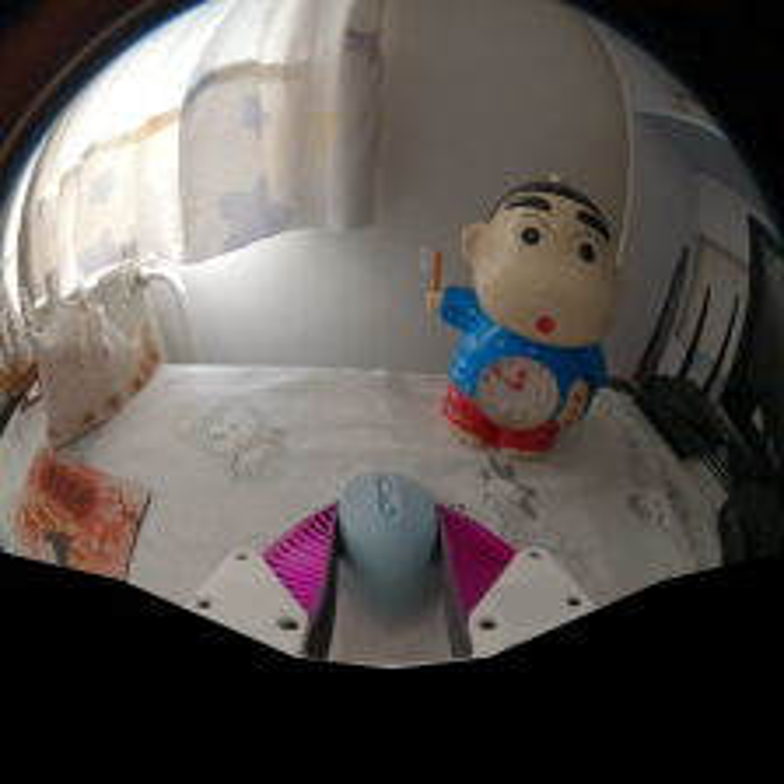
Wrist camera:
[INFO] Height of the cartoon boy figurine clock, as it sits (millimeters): 204
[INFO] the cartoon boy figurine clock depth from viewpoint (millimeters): 198
